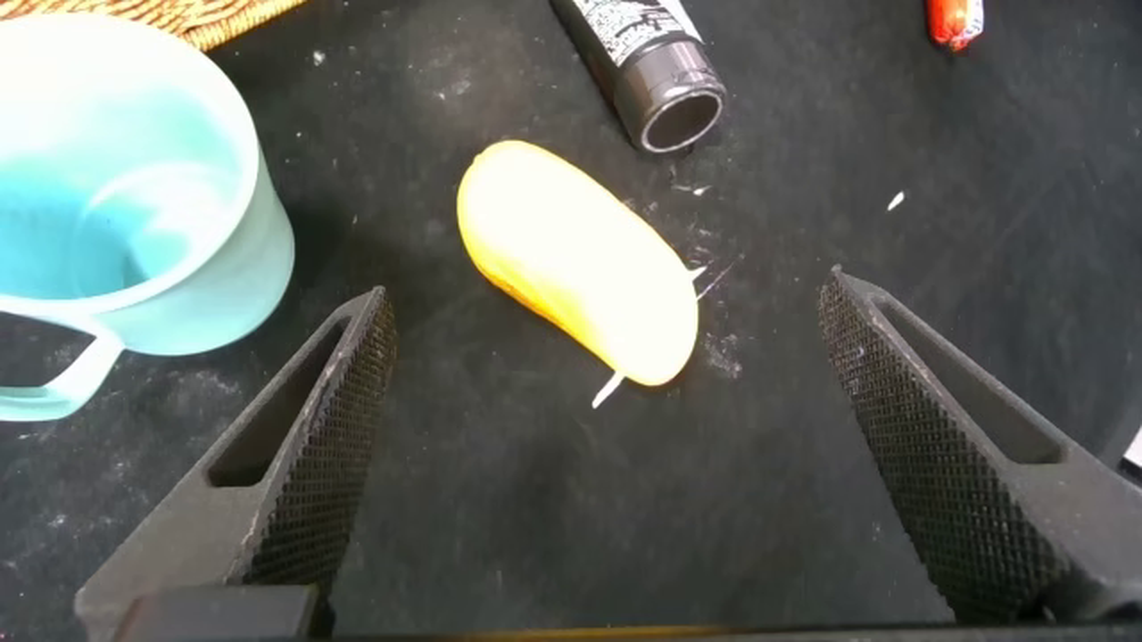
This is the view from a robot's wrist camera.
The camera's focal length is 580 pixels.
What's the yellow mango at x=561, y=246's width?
0.055m
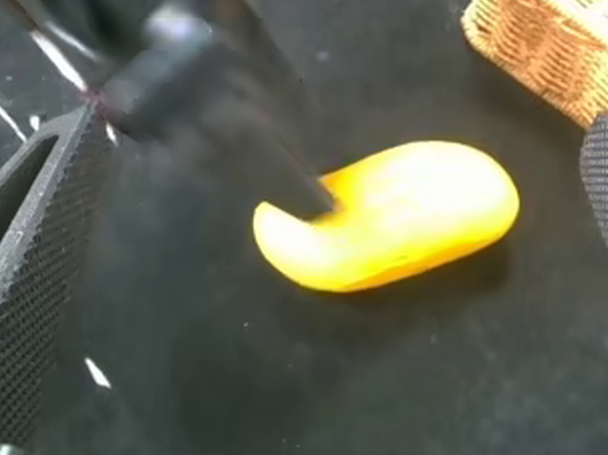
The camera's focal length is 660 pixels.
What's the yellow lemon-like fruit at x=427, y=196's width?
0.056m
